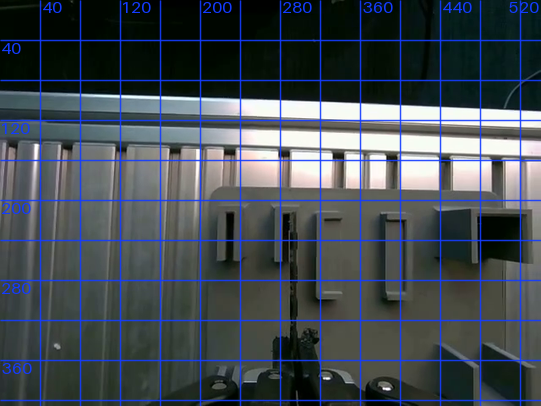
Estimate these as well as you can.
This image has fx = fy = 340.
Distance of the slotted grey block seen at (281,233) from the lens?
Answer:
about 213 millimeters
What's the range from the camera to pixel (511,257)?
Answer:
about 207 millimeters
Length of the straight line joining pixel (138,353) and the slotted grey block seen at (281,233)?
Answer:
about 134 millimeters
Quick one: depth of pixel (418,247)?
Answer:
about 234 millimeters
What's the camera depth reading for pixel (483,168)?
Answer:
about 244 millimeters
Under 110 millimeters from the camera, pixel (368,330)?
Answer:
no
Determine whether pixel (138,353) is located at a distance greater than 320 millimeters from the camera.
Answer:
no
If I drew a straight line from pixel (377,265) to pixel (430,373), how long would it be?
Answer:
about 84 millimeters
